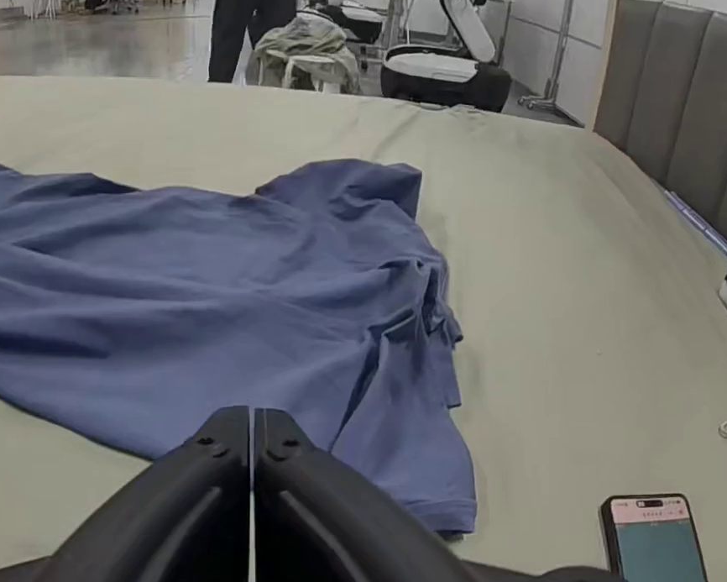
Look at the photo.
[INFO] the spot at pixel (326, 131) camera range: 77.5 cm.
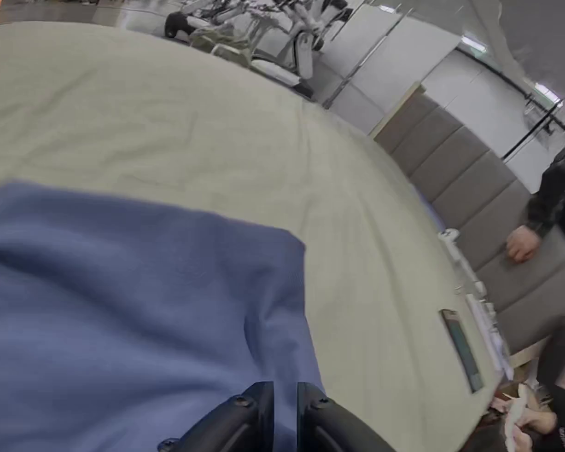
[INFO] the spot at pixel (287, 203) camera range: 32.6 cm.
